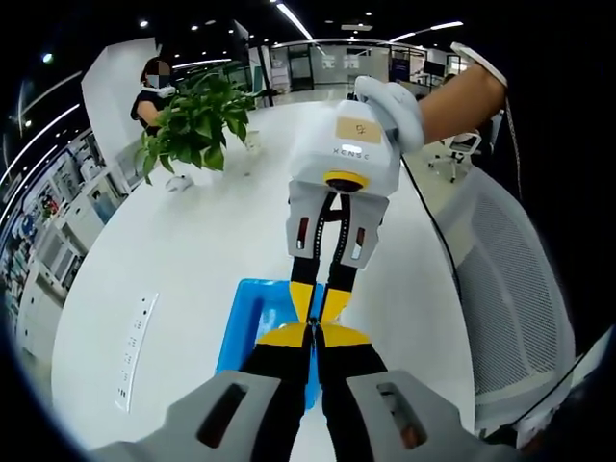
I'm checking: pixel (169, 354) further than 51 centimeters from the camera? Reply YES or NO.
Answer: NO
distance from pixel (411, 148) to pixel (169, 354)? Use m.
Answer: 0.420 meters
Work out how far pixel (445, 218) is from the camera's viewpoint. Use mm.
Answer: 365 millimeters
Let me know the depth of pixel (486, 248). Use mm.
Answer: 276 millimeters
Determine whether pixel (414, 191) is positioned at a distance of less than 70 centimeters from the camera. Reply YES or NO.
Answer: YES
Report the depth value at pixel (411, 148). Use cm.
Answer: 11.0 centimeters
